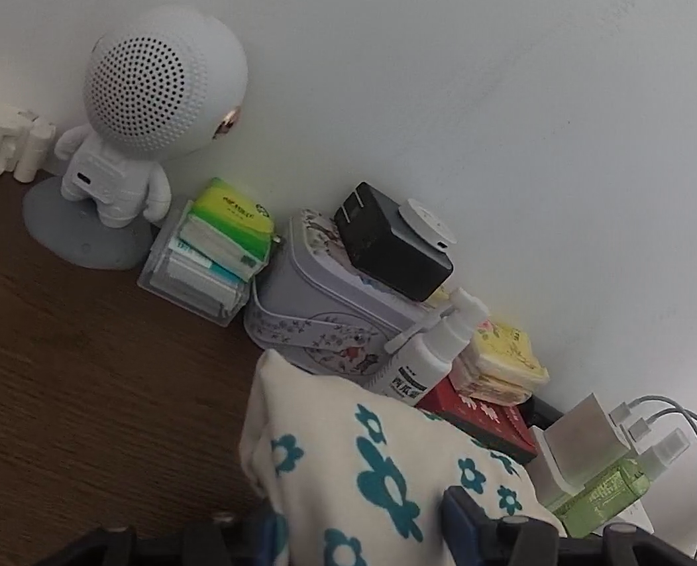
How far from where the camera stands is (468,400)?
315 millimetres

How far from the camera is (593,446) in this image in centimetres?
32.6

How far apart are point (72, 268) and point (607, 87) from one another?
0.340 metres

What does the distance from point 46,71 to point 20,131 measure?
0.045 meters

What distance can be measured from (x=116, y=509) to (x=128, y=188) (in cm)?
15.9

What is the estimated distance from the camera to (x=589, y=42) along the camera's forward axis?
0.268 metres

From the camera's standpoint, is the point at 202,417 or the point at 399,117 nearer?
the point at 202,417

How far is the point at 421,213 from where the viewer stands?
292 mm

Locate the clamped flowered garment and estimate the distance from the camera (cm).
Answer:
[372, 485], 12.9 cm

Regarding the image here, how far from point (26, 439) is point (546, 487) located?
0.342 meters

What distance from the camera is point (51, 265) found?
210 millimetres

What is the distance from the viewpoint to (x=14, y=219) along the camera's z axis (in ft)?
0.702

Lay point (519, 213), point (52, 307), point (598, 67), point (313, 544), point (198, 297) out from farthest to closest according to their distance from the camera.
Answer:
point (519, 213)
point (598, 67)
point (198, 297)
point (52, 307)
point (313, 544)

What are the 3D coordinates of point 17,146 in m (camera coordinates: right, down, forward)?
(-0.188, -0.088, 0.230)

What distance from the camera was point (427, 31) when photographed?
0.867ft

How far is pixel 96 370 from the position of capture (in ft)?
0.605

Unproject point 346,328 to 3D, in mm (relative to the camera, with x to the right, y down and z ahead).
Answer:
(-1, 25, 267)

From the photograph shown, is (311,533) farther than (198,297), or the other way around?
(198,297)
